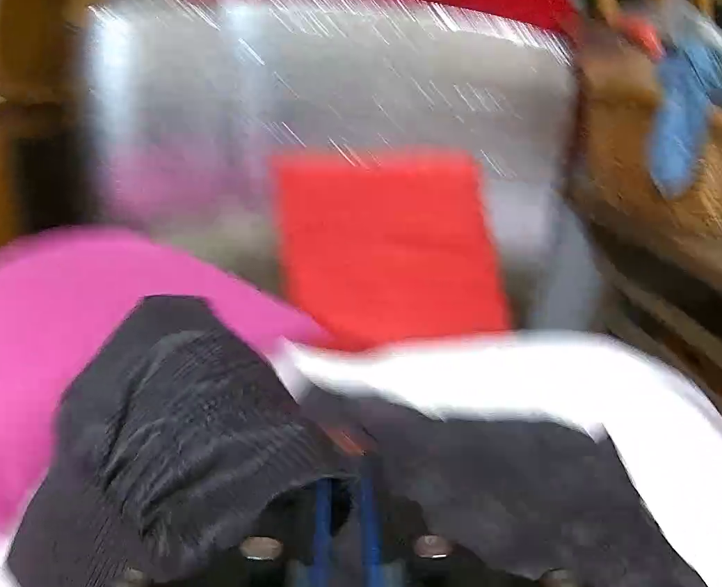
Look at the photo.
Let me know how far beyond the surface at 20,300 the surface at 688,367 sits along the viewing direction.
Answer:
Approx. 51.8 cm
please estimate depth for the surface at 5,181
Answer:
Approx. 53.1 cm
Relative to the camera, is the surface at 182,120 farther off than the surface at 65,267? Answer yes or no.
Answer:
Yes
